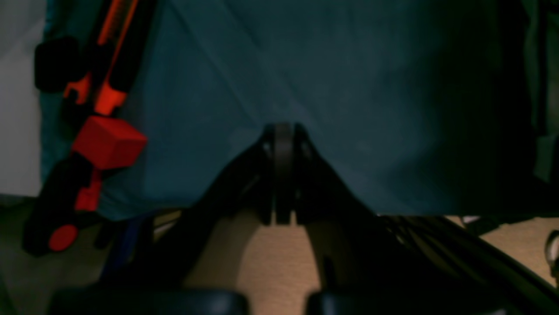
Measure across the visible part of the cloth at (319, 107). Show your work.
True size ≈ 31.3 cm
Endpoints: (121, 110), (528, 104)
Size in pixels = √((528 - 121)² + (110 - 104)²) = 407 px
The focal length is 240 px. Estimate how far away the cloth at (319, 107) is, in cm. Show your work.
Distance = focal length × true size / size in pixels = 240 × 31.3 / 407 = 18.5 cm
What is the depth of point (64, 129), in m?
0.22
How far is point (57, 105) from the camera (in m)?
0.22
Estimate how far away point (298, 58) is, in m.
0.18
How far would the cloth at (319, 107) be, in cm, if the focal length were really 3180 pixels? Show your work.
Distance = focal length × true size / size in pixels = 3180 × 31.3 / 407 = 244.6 cm
